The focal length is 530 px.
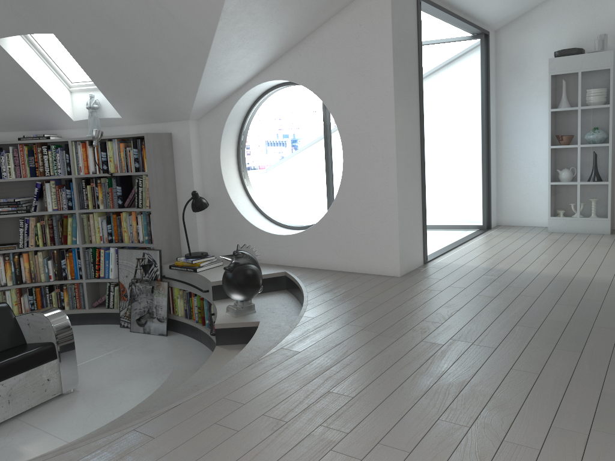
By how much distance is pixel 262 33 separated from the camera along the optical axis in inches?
171

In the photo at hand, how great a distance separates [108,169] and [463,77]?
24701 mm

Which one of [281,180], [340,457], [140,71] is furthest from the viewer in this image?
[281,180]

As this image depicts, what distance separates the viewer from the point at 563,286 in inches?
156

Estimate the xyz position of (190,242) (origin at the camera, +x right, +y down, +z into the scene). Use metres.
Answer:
(-1.25, 0.30, 5.71)

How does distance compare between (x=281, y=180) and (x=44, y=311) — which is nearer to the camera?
(x=44, y=311)

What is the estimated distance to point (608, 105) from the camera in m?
5.75

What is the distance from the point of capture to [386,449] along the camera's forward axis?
196 centimetres

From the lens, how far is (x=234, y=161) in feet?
18.6

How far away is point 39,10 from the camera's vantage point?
14.3 ft

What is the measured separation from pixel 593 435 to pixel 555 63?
505 cm

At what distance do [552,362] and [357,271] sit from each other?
2246 mm

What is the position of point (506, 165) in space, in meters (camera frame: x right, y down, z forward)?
(2.54, -0.62, 6.80)

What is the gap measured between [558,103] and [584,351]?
86.0 feet

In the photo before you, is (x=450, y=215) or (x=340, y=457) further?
(x=450, y=215)

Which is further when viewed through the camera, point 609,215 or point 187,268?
point 609,215

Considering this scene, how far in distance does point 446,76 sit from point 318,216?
10.1 metres

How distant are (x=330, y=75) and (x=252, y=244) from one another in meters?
1.85

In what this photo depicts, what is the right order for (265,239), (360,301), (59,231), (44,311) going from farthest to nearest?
(59,231)
(265,239)
(44,311)
(360,301)

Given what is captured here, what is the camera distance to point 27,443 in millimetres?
3458

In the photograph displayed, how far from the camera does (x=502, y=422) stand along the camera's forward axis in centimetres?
210

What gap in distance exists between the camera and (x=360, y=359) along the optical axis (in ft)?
9.16

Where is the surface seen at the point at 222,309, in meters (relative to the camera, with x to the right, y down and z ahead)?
(-0.71, 0.79, 4.43)
